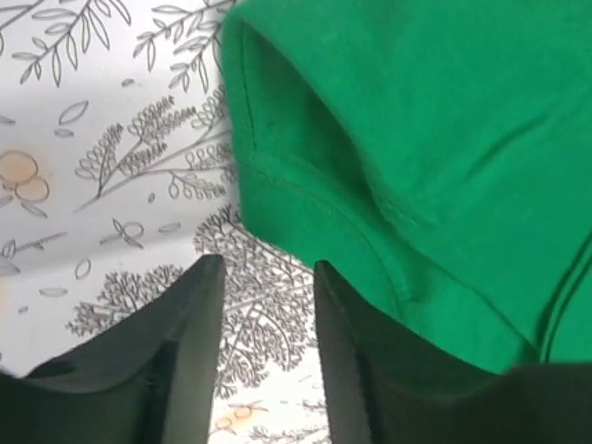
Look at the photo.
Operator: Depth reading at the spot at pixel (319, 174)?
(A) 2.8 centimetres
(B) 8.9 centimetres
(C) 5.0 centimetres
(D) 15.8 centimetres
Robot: D
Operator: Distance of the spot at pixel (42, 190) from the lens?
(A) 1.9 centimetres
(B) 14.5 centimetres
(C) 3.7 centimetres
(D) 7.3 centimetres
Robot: B
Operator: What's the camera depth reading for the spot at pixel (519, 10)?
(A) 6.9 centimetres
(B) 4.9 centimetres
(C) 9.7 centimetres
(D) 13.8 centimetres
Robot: D
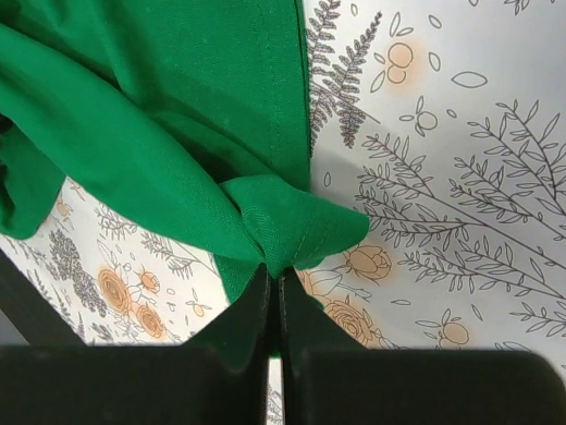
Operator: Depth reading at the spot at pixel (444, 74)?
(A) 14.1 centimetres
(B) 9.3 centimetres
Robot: A
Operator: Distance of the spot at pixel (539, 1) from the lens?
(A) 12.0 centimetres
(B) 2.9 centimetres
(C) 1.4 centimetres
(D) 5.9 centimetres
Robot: A
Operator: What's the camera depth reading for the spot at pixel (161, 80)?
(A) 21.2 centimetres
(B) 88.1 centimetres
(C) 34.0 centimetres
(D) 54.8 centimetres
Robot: A
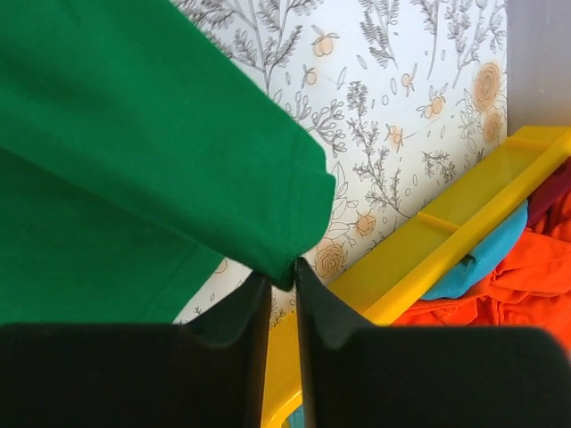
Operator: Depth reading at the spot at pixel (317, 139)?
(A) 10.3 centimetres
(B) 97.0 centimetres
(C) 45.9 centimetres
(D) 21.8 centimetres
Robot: D
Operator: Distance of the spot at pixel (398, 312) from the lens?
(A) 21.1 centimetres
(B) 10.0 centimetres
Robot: A
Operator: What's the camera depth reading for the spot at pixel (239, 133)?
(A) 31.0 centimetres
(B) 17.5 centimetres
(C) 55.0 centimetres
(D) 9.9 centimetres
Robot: B
